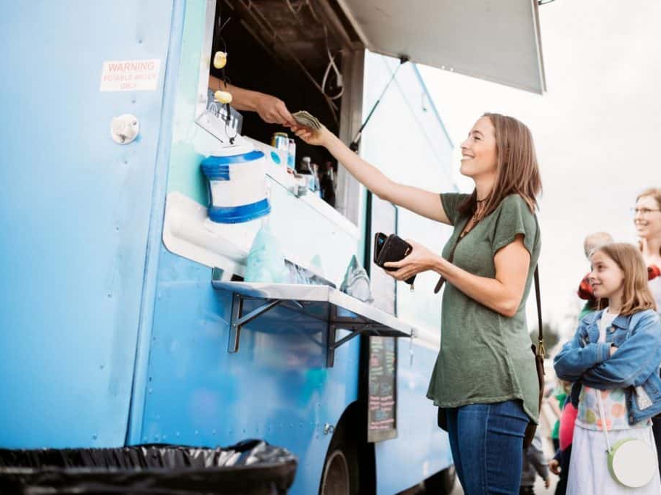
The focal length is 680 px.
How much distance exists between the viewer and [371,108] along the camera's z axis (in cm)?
367

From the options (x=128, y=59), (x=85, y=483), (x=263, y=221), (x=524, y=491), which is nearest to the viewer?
(x=85, y=483)

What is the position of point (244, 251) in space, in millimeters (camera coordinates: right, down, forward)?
(-282, 12, 2214)

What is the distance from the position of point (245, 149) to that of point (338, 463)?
5.70 feet

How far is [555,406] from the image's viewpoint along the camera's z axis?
18.3 feet

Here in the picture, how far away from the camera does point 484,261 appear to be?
7.43ft

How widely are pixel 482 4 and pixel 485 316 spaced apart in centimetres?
143

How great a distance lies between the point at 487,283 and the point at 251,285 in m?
0.75

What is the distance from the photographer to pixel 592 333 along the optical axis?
3.03 meters

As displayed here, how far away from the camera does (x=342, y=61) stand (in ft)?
12.1

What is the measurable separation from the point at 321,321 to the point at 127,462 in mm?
1359

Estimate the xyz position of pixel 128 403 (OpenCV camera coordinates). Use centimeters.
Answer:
(-50, 38, 168)

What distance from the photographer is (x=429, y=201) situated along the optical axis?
273 cm

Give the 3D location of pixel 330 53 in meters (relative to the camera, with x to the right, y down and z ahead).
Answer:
(0.00, -1.06, 3.68)

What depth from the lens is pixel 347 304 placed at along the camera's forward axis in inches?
79.9

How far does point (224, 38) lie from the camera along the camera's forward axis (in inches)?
153

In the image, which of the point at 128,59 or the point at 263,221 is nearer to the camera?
the point at 128,59

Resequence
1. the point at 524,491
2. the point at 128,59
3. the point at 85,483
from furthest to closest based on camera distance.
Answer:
the point at 524,491
the point at 128,59
the point at 85,483

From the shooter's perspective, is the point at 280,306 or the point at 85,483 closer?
the point at 85,483

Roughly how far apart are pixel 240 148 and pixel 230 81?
194cm

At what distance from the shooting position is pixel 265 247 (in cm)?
217

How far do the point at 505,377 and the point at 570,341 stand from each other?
1.11 meters

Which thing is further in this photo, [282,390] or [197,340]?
[282,390]
